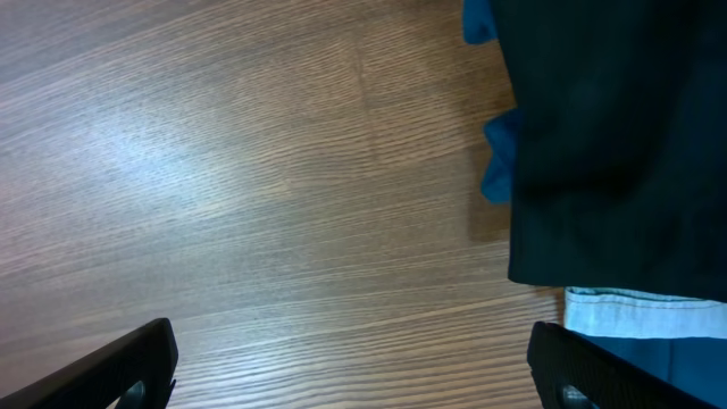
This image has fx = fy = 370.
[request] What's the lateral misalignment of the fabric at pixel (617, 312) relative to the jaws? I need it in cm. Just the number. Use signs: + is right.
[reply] 16.8
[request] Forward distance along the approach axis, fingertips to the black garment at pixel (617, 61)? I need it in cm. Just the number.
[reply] 11.2
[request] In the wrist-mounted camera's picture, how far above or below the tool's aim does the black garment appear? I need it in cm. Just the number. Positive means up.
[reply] 6.1
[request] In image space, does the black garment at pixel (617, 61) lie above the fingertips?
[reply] yes
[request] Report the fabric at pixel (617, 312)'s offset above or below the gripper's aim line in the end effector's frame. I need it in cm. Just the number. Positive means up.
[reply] -9.3
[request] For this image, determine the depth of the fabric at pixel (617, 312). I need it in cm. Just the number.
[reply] 23.8
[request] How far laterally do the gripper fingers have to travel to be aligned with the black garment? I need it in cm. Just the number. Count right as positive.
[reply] 12.0
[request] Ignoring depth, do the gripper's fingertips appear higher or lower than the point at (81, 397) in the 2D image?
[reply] higher
